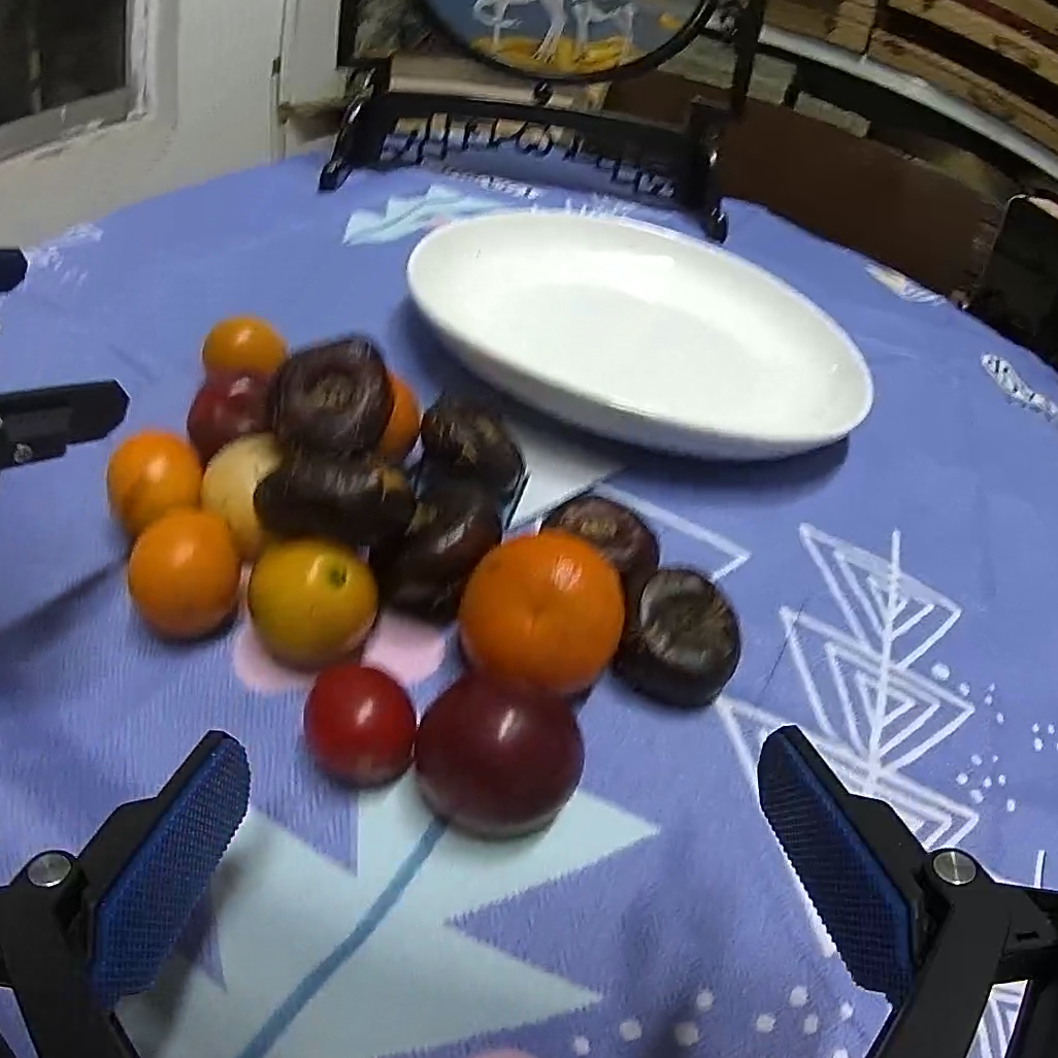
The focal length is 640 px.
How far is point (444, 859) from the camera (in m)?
0.140
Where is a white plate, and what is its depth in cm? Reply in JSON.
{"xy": [643, 335], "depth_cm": 33.7}
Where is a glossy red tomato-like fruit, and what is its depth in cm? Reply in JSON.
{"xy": [357, 712], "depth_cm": 14.0}
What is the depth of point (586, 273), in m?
0.381
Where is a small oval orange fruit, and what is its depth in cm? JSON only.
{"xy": [540, 615], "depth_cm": 15.9}
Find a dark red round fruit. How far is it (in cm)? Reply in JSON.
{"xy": [500, 749], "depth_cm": 13.0}
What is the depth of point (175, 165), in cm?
109.3
